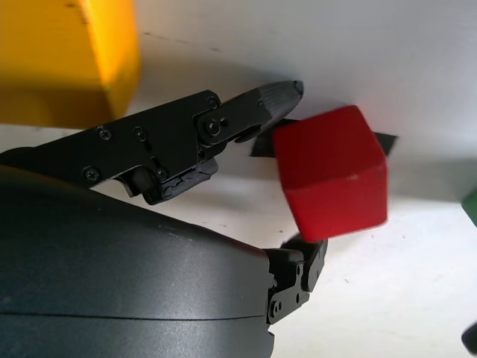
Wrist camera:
* **front-most of the yellow block near (70, 61), the red block near (330, 156):** The yellow block
* **the red block near (330, 156) grasp width:** 4.6 cm
* **d(the yellow block near (70, 61), the red block near (330, 156)):** 10.7 cm
